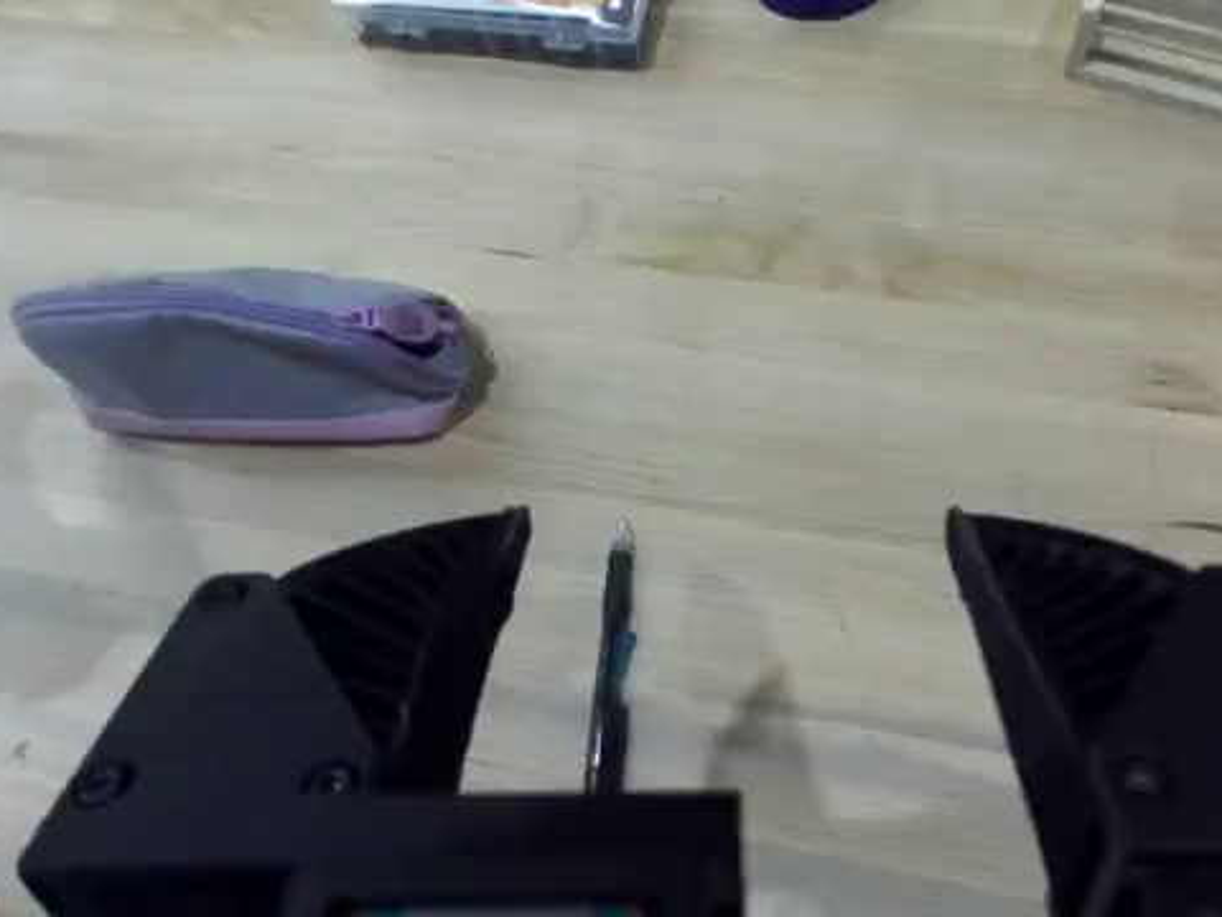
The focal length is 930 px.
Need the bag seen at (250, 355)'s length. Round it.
22 cm

